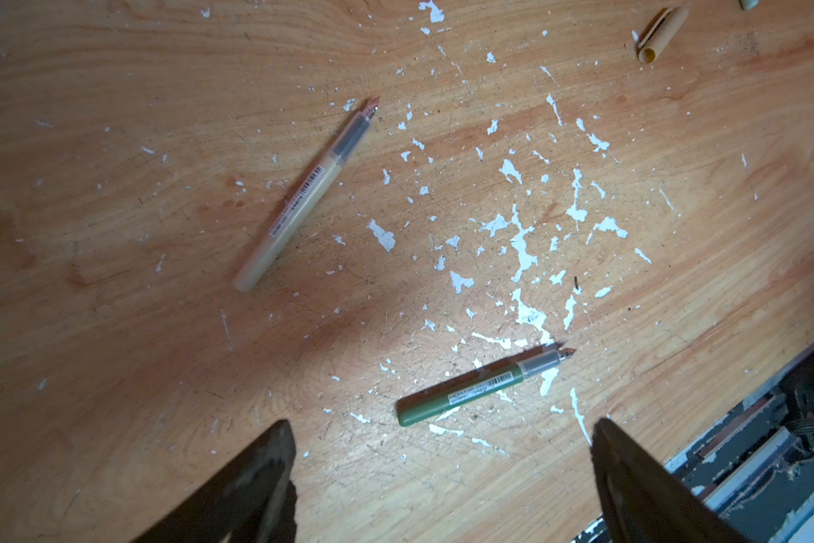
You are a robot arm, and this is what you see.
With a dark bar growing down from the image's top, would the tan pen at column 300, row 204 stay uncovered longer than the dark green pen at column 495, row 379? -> no
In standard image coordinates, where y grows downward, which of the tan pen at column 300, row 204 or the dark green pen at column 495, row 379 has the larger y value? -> the dark green pen
